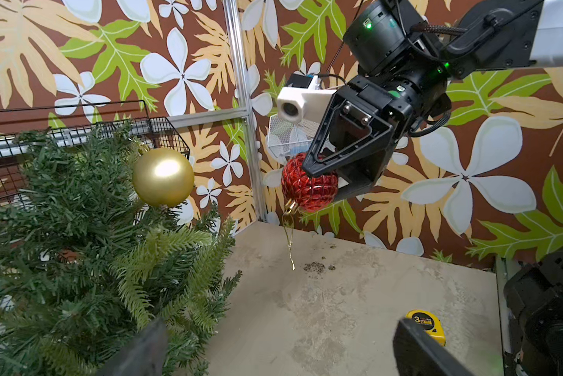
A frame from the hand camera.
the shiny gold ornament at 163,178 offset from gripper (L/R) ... 112 mm to the left.
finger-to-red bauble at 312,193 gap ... 149 mm.
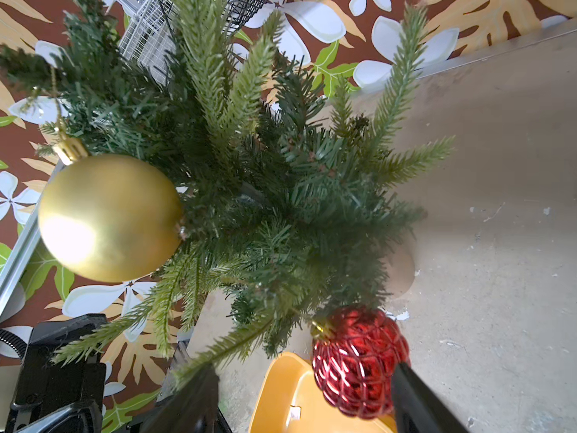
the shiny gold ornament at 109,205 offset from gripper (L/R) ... 83 mm to the left.
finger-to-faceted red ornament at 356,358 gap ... 44 mm.
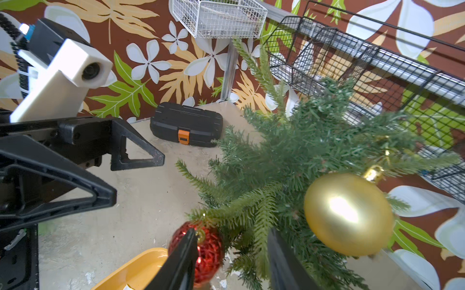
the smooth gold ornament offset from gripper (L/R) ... 79 mm to the right.
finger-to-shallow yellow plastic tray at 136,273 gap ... 355 mm.
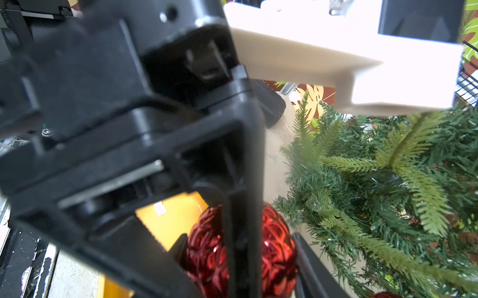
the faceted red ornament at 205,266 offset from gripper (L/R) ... 15 mm to the left.
